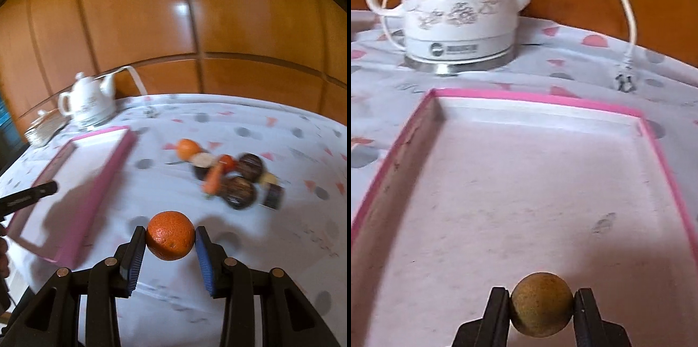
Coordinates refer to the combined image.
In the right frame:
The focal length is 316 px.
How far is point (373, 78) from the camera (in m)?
0.31
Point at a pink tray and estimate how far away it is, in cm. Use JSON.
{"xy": [670, 184], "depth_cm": 20.2}
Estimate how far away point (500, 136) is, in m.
0.25
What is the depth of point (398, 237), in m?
0.18
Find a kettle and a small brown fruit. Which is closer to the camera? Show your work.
Kettle: at (460, 10), depth ≈ 28.0 cm
Small brown fruit: at (541, 304), depth ≈ 10.5 cm
Depths: 10.5 < 28.0
Closer to the camera: small brown fruit
